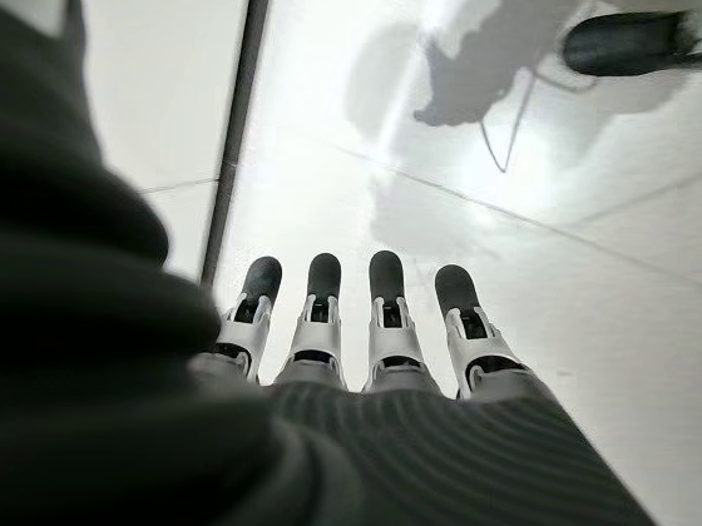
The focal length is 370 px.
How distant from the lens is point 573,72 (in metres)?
0.516

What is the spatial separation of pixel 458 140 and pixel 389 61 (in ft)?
0.528

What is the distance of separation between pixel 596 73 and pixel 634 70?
4.1cm

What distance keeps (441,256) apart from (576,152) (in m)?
0.233

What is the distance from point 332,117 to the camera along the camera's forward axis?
24.84 inches

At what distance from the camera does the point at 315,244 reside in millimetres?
701

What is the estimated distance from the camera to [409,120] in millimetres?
598

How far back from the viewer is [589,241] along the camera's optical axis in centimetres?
56.5

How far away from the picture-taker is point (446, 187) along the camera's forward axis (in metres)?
0.607

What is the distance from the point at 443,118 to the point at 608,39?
20.8 centimetres

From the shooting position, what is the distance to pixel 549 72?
52.6cm

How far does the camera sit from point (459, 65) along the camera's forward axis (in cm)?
55.7

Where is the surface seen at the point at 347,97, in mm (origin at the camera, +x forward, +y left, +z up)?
(615, 6, 271)

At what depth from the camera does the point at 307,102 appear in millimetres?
636

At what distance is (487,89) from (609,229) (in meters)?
0.264

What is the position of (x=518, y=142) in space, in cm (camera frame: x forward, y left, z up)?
(56.1, -24.0, 17.4)

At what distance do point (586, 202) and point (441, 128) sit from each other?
0.230 meters

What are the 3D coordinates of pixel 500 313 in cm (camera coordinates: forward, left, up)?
(63.3, -24.6, -8.4)
